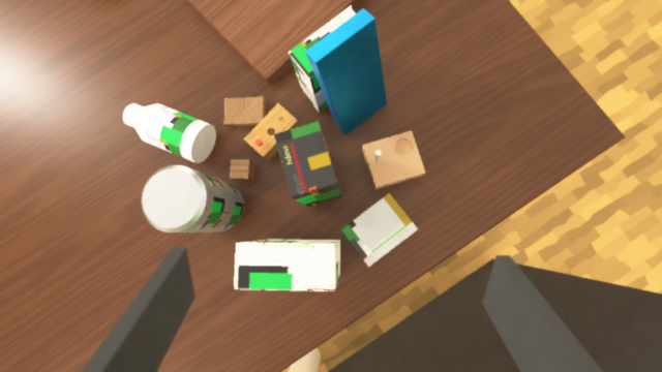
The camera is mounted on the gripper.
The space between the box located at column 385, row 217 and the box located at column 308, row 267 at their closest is 0.9 cm.
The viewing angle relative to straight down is 8°.
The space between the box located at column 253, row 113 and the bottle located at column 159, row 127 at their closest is 1.4 cm.
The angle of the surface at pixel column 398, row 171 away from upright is 90°.
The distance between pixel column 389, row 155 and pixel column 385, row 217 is 7.7 cm.
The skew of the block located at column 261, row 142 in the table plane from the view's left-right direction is 48°.
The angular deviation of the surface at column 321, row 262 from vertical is 90°.
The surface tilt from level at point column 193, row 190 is 1°.
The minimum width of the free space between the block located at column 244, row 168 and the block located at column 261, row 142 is 1.4 cm.
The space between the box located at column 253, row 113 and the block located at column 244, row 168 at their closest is 5.1 cm.
